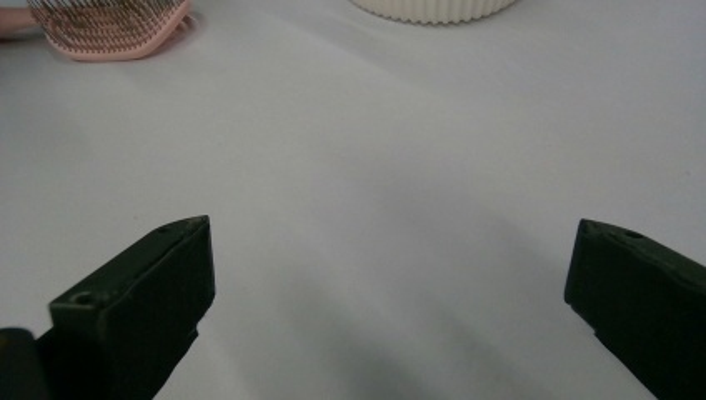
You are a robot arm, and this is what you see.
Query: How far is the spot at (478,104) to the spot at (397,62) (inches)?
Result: roughly 2.4 in
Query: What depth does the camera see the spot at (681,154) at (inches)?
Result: roughly 6.3 in
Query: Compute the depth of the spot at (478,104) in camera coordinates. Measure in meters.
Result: roughly 0.195 m
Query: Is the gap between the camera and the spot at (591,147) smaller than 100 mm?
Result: no
